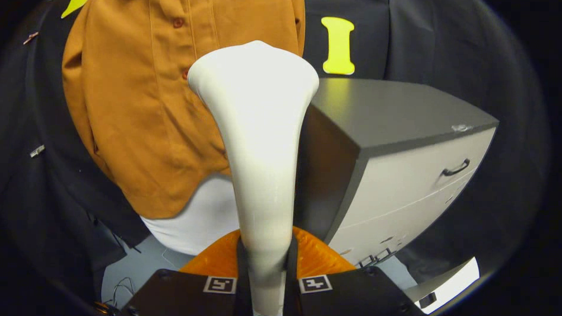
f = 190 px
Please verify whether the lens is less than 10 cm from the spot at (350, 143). no
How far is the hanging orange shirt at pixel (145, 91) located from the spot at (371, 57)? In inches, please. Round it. approximately 37 in
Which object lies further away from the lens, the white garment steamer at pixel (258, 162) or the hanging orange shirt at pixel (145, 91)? the hanging orange shirt
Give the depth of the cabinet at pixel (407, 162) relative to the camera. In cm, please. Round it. approximately 20 cm
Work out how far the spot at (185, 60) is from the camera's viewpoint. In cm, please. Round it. approximately 22 cm
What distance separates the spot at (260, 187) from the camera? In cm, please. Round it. approximately 11 cm
